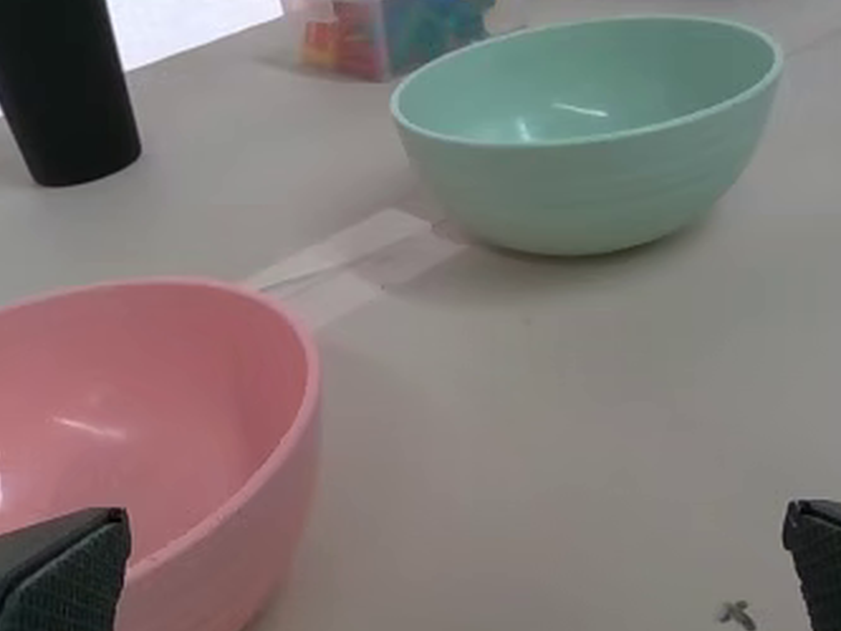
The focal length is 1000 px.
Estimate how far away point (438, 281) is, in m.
0.386
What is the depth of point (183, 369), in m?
0.295
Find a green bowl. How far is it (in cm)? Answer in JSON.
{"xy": [617, 162], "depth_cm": 31.7}
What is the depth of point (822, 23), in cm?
56.0
